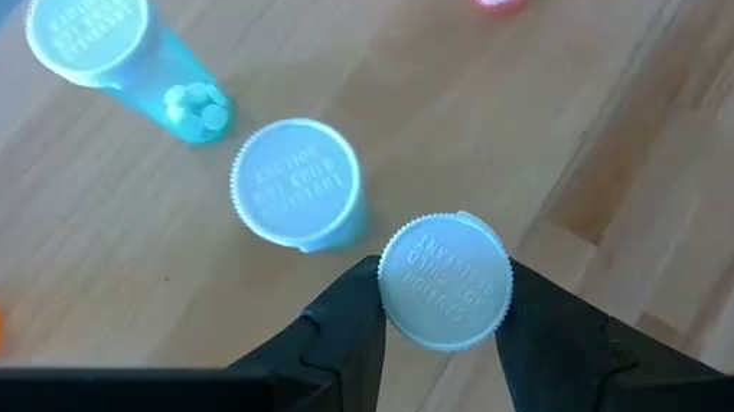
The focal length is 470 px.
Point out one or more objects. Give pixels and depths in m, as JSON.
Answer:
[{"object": "white-capped pale green bottle", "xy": [443, 281], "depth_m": 0.090}]

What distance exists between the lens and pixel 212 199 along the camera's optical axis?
16.0 centimetres

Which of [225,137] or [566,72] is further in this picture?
[566,72]

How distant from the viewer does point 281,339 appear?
68 mm

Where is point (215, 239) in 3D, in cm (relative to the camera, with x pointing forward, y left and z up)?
(15.8, 4.9, -1.1)

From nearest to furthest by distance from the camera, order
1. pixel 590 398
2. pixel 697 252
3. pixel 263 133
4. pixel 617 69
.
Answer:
1. pixel 590 398
2. pixel 263 133
3. pixel 697 252
4. pixel 617 69

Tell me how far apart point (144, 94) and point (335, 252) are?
7.1cm

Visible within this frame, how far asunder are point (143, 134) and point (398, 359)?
20.0 cm

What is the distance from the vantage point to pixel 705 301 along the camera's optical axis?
281 millimetres

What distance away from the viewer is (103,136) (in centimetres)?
16.6

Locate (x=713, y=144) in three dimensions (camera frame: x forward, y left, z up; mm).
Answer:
(295, -234, 41)

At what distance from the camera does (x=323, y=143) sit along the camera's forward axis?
9.7 cm

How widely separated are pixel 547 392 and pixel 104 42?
0.373 ft

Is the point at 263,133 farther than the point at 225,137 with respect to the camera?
No

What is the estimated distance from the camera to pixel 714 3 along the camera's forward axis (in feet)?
1.013

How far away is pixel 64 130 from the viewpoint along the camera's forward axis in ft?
0.548

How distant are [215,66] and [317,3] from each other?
42mm

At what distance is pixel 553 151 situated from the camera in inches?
11.91
